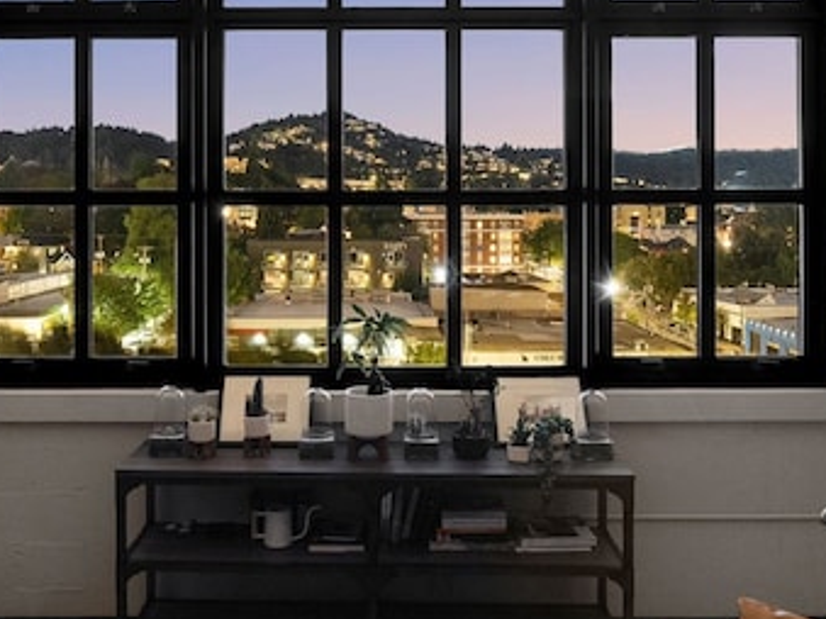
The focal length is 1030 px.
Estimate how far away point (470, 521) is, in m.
3.820
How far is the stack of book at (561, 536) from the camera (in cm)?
384.7
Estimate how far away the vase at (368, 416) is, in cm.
385.2
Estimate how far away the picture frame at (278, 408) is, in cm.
406.6
